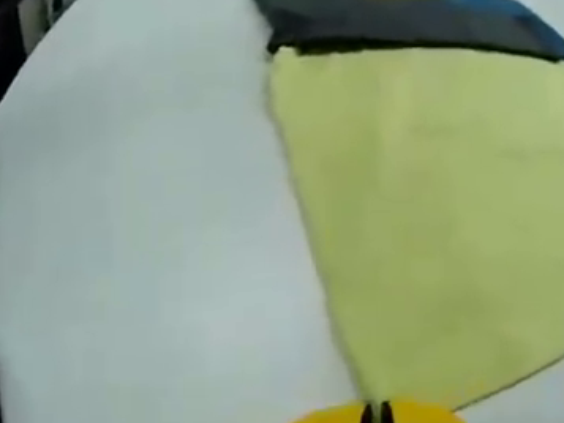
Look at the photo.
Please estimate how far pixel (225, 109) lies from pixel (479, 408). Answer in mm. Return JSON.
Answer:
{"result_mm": 214}
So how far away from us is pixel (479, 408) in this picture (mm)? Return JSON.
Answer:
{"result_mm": 104}
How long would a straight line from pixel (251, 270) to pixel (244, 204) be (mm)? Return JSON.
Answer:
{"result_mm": 35}
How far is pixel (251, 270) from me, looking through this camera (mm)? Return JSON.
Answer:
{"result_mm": 149}
